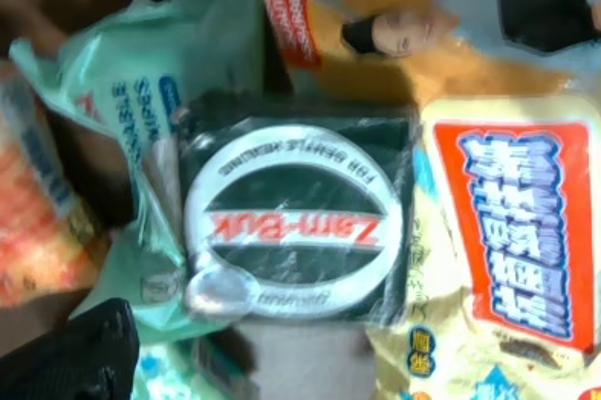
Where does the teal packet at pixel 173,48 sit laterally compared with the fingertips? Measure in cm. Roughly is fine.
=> Left 5cm.
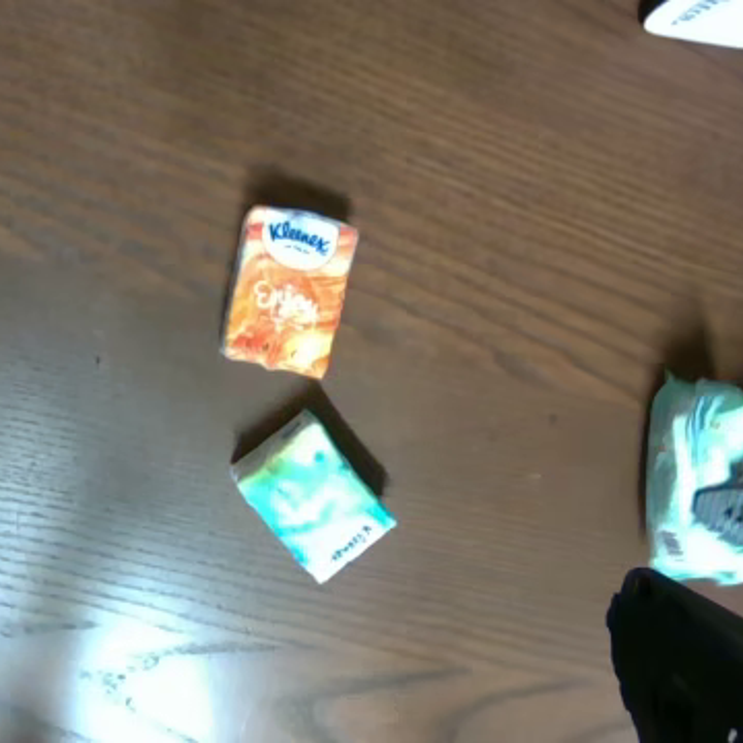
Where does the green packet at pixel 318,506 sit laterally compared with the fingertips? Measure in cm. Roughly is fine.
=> Right 2cm.
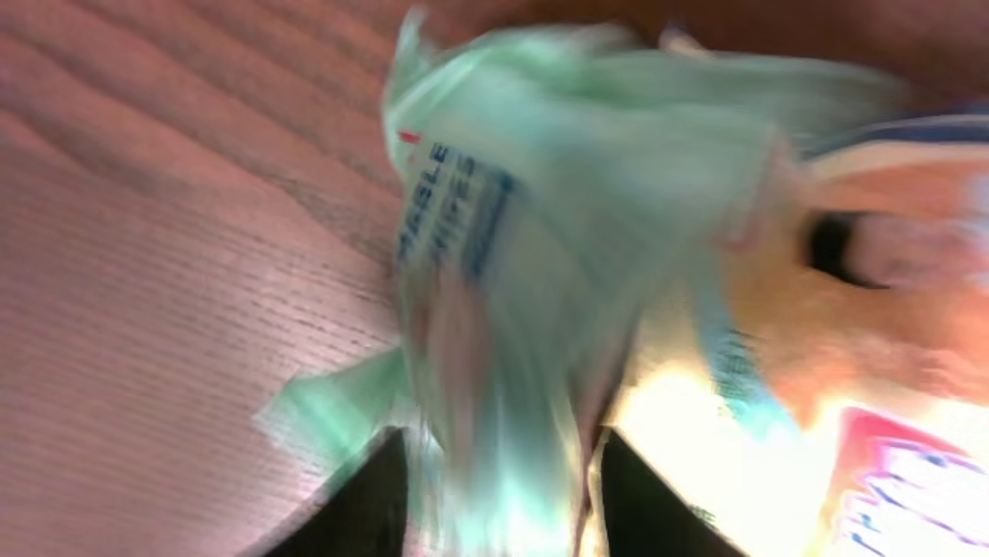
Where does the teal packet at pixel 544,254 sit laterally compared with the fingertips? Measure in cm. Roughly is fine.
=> Right 1cm.
